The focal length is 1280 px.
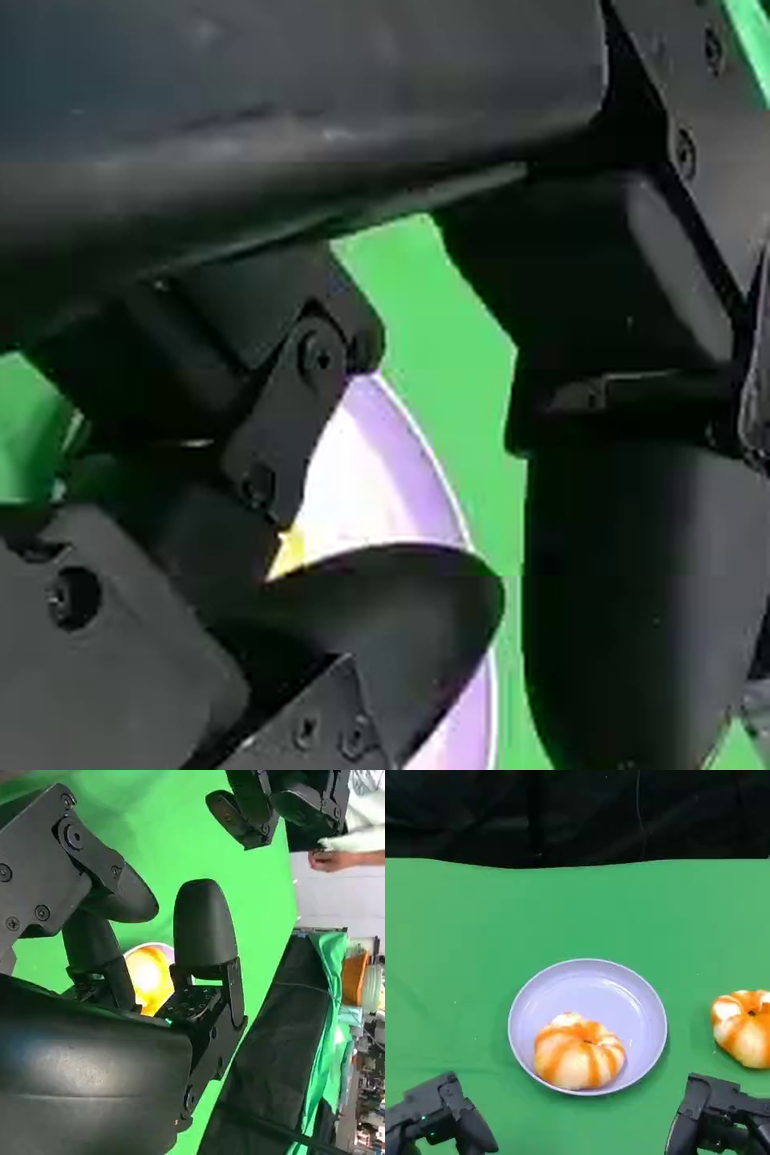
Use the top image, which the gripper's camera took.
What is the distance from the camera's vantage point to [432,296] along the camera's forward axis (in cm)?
57.8

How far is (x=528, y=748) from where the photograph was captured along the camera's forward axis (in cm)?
51.0

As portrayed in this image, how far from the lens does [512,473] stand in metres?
0.586

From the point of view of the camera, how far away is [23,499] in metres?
0.339

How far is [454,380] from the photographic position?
568mm
